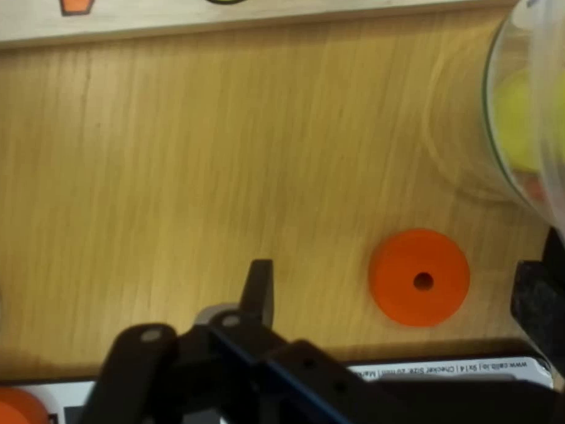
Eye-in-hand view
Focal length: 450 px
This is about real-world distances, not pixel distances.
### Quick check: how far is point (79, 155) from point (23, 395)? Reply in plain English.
Close to 9.2cm.

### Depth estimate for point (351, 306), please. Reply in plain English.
About 17.5cm from the camera.

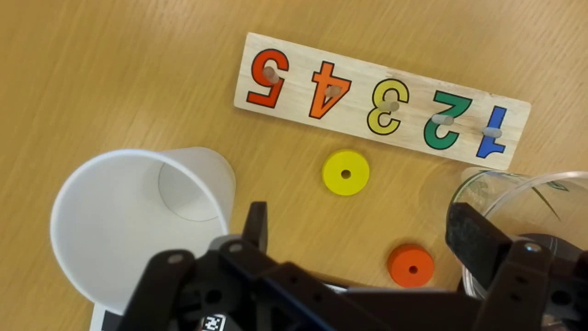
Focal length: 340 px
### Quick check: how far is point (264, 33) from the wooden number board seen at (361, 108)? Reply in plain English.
Close to 9.0cm.

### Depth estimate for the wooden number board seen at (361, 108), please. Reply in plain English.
About 24.9cm from the camera.

